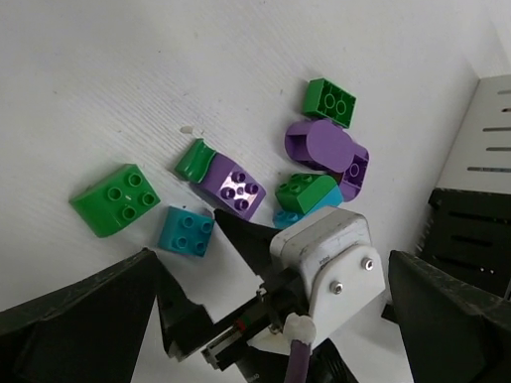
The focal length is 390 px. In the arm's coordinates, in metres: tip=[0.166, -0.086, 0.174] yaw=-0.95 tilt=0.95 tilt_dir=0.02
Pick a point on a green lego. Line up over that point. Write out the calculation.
Green lego: at (111, 203)
Spot straight below the gripper: (140, 215)
Error right in the image ≈ -0.017 m
Error up in the image ≈ 0.010 m
Image right, in the arm's axes = (cos(yaw), sin(yaw)) = (cos(-0.95), sin(-0.95)) = (0.582, -0.813)
Image up, in the arm's axes = (-sin(yaw), cos(yaw)) = (0.813, 0.582)
Move = error right * image right + error up * image up = -0.017 * (0.582, -0.813) + 0.010 * (0.813, 0.582) = (-0.002, 0.020) m
Goal = tip + move = (0.166, -0.086) + (-0.002, 0.020) = (0.164, -0.066) m
Distance to move = sqrt((-0.002)^2 + 0.020^2) = 0.02010 m
Lined up before moving (within 0.02 m)? 0.02010 >= 0.02, so no
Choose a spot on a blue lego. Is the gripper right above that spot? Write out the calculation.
Blue lego: at (187, 231)
Spot straight below the gripper: (140, 215)
Error right in the image ≈ 0.034 m
Error up in the image ≈ -0.016 m
Image right, in the arm's axes = (cos(yaw), sin(yaw)) = (cos(-0.95), sin(-0.95)) = (0.582, -0.813)
Image up, in the arm's axes = (-sin(yaw), cos(yaw)) = (0.813, 0.582)
Move = error right * image right + error up * image up = 0.034 * (0.582, -0.813) + (-0.016) * (0.813, 0.582) = (0.007, -0.037) m
Goal = tip + move = (0.166, -0.086) + (0.007, -0.037) = (0.173, -0.123) m
Distance to move = sqrt(0.007^2 + (-0.037)^2) = 0.038 m
Lined up (within 0.02 m)? 0.038 >= 0.02, so no
